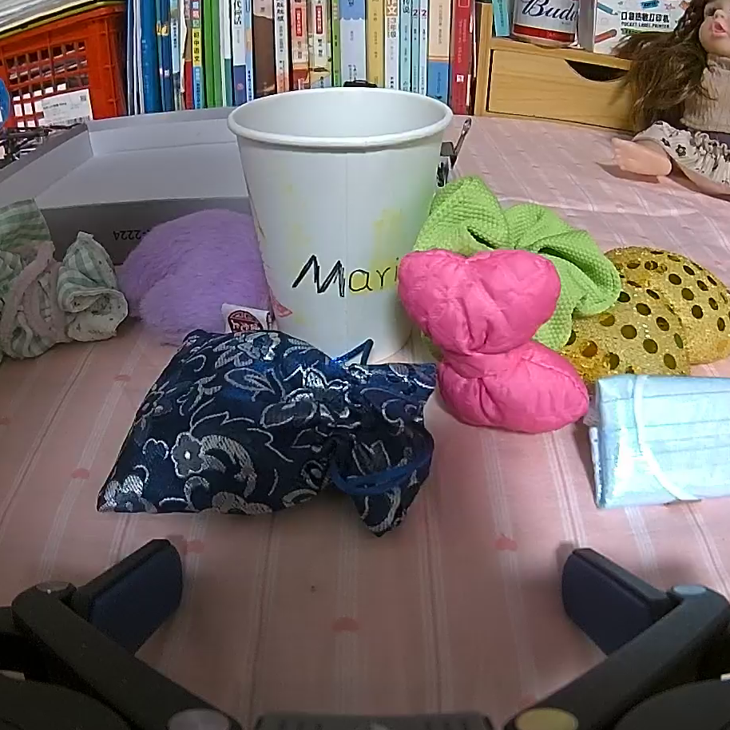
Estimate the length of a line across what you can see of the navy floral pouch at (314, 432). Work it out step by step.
Real span ~ 8.8 cm
Edges: (134, 416), (434, 443)
Apparent span = sqrt((434 - 134)**2 + (443 - 416)**2) = 301 px
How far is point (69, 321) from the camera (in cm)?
21.5
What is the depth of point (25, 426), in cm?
18.9
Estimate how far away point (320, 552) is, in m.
0.155
